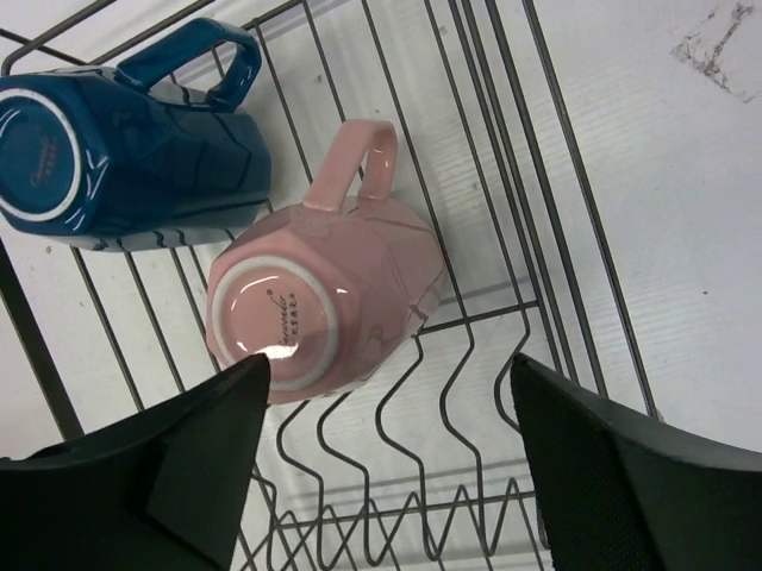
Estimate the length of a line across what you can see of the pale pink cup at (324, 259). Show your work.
True size ≈ 7.0 cm
Endpoints: (274, 213), (408, 338)
Apparent size = √((408 − 274)² + (338 − 213)²) = 183 px
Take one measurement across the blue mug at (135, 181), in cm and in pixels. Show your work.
True size ≈ 7.8 cm
Endpoints: (123, 61), (142, 249)
Apparent size = √((142 − 123)² + (249 − 61)²) = 189 px
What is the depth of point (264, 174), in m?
0.261
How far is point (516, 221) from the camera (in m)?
0.262
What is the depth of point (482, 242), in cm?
26.9
